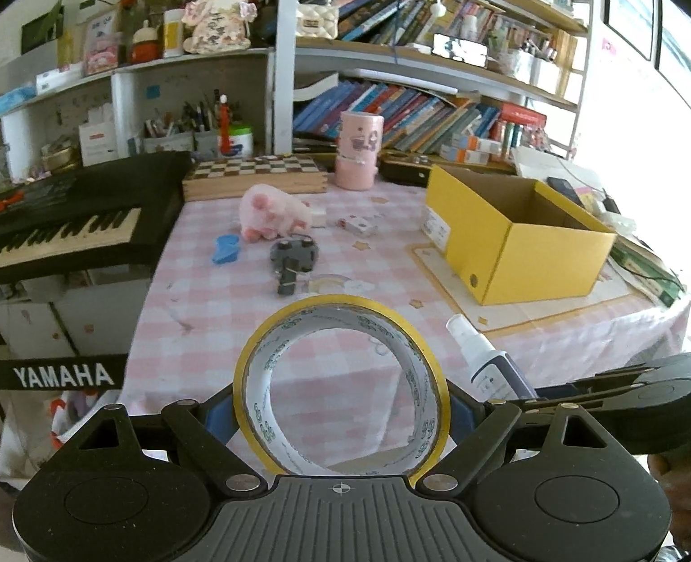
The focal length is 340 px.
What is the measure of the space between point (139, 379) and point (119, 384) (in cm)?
64.0

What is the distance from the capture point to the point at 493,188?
1.779ft

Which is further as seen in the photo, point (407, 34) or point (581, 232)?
point (407, 34)

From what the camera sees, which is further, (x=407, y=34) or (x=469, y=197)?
(x=407, y=34)

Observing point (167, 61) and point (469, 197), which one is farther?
point (167, 61)

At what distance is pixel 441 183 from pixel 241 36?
517 millimetres

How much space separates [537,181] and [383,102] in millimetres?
455

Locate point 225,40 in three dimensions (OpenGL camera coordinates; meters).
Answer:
(-0.246, 0.506, -0.537)

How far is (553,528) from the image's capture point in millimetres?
38

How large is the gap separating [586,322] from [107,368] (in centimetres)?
103.6

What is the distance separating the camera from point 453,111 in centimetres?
84.1

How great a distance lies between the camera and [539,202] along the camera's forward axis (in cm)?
54.3

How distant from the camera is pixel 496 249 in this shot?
36.3 centimetres

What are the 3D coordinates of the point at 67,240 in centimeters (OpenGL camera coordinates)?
(-48.8, 8.1, -44.1)

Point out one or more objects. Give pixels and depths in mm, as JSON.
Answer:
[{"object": "pink checked tablecloth", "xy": [234, 335], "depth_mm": 325}]

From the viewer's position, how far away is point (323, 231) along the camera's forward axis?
1.712ft

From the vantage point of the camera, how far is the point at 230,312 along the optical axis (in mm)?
353

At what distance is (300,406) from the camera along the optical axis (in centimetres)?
30.8
